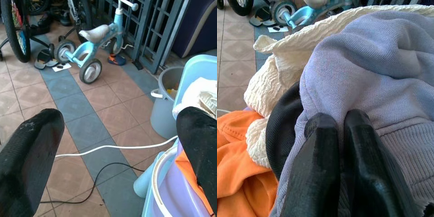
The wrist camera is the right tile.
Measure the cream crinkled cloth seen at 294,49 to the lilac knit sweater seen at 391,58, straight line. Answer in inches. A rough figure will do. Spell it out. Three inches
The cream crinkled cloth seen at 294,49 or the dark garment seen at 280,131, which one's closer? The dark garment
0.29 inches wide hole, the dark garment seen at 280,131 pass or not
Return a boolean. False
